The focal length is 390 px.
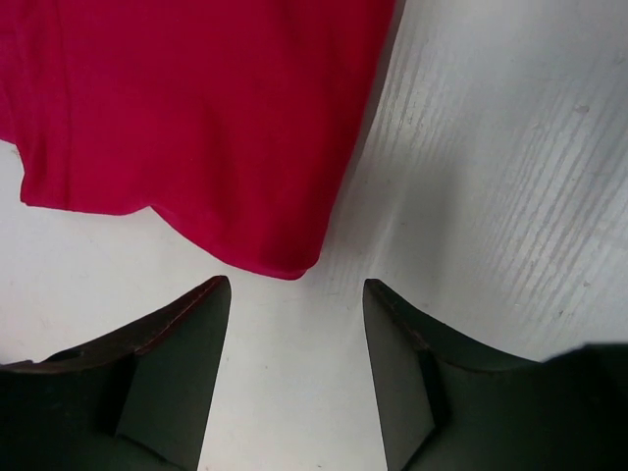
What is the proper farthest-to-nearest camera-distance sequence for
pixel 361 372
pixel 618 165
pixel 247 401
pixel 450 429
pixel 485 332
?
pixel 247 401, pixel 361 372, pixel 485 332, pixel 618 165, pixel 450 429

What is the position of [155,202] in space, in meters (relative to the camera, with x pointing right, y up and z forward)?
(-0.076, 0.019, 0.189)

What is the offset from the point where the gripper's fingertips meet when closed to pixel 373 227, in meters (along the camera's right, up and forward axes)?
(0.035, 0.024, 0.026)

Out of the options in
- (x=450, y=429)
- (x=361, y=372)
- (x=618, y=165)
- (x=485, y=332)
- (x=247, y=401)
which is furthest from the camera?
(x=247, y=401)

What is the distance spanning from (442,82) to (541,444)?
137mm

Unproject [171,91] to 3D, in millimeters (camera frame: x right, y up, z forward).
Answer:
(-62, 67, 170)

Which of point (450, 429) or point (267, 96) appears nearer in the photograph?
point (450, 429)

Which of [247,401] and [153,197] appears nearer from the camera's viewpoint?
[153,197]

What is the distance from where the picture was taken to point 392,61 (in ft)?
0.498

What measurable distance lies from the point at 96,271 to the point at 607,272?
276mm

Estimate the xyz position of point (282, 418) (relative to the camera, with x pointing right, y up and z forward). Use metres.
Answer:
(-0.017, -0.107, 0.231)

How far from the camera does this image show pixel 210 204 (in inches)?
6.88

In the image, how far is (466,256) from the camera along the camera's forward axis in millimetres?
164

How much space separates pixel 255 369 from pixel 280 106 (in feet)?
0.488

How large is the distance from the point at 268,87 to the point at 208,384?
0.391ft

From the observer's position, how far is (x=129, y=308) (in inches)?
9.84

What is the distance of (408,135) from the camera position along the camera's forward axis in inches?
6.23

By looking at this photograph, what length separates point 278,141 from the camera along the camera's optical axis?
0.541 ft

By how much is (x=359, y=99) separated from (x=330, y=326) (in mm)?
111

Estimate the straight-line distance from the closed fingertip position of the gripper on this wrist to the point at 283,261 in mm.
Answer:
23

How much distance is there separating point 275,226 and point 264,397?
12.0 cm

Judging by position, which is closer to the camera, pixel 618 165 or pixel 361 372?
pixel 618 165

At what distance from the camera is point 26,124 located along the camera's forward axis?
0.683ft

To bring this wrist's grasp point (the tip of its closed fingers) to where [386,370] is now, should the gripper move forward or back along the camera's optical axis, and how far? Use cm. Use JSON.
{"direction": "back", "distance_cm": 4.0}

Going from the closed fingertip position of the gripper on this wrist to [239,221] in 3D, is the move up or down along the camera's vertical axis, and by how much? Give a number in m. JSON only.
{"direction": "up", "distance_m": 0.026}

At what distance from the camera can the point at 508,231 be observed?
156 mm

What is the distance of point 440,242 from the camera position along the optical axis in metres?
0.167
